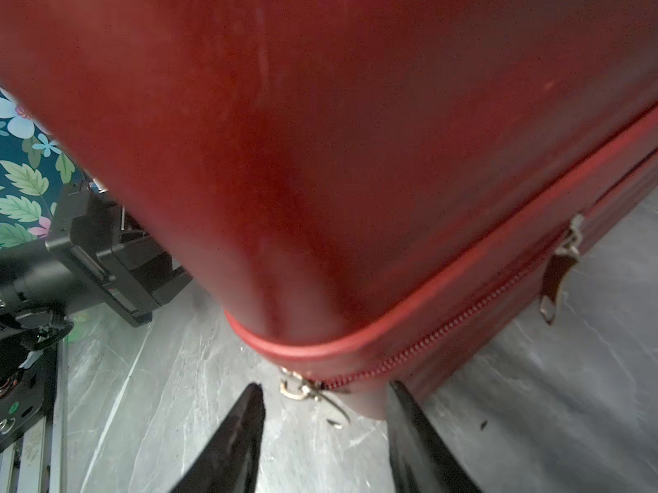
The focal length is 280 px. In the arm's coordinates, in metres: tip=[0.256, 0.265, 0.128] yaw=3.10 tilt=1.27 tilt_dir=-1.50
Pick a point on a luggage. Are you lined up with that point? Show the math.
Luggage: pixel (363, 156)
Spot straight below the gripper: (380, 457)
Error right in the picture ≈ 0.032 m (as if seen from straight overhead; perspective puts the point's pixel left of the landing spot)
Error up in the picture ≈ 0.014 m
Picture right, in the arm's axes = (cos(yaw), sin(yaw)) = (cos(3.10), sin(3.10)) = (-0.999, 0.042)
Picture up, in the arm's axes = (-sin(yaw), cos(yaw)) = (-0.042, -0.999)
Move = error right · picture right + error up · picture up = 0.032 · (-0.999, 0.042) + 0.014 · (-0.042, -0.999) = (-0.033, -0.013) m
Target = tip + move = (0.256, 0.265) + (-0.033, -0.013) = (0.223, 0.252) m
Distance to move = √((-0.033)² + (-0.013)²) = 0.035 m
Lined up (within 0.02 m)? 0.035 ≥ 0.02, so no
